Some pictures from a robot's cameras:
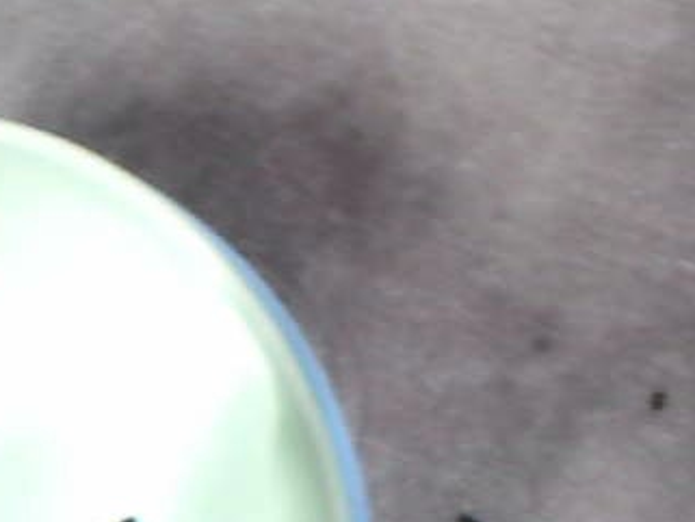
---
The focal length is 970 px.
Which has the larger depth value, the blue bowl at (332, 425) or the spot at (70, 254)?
The spot at (70, 254).

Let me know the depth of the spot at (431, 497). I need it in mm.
Its depth is about 193 mm.

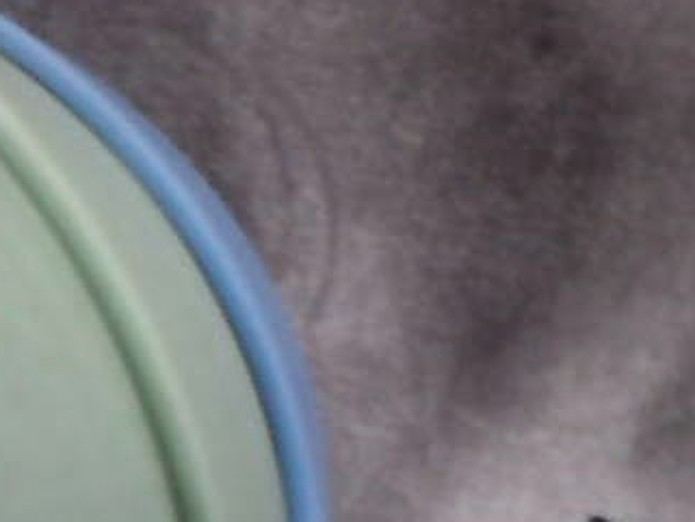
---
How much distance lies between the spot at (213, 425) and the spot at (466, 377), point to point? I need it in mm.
I'd say 63 mm.

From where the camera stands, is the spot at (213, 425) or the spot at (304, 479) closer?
The spot at (213, 425) sits closer.

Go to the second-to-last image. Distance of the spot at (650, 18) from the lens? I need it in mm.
About 197 mm.

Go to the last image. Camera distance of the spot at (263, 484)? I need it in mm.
It's roughly 108 mm from the lens.

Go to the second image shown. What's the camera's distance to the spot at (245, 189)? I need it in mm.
Its depth is about 156 mm.

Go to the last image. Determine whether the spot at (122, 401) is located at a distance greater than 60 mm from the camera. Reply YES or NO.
YES

